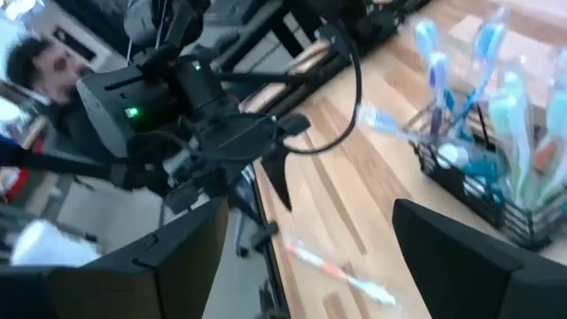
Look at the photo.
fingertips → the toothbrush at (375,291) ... 0.309 m
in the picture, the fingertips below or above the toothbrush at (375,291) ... above
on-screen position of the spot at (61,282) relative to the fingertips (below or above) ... below
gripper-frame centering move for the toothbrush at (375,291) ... right: 0.104 m and down: 0.225 m
